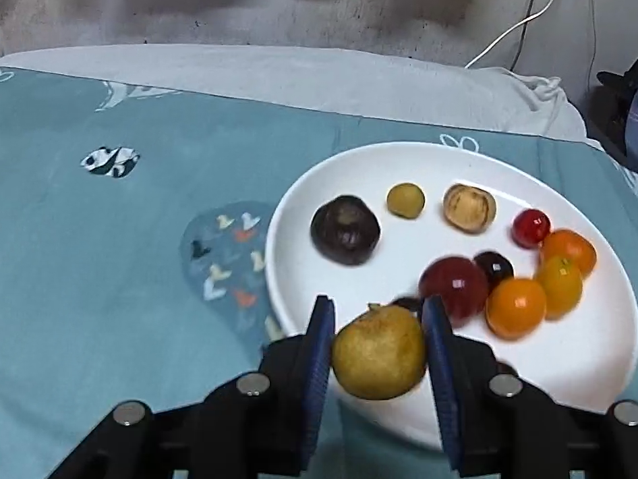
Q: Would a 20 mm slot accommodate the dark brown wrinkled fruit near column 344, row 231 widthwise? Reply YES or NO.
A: NO
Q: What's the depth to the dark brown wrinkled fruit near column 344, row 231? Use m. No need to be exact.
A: The camera is 0.26 m from the dark brown wrinkled fruit near column 344, row 231.
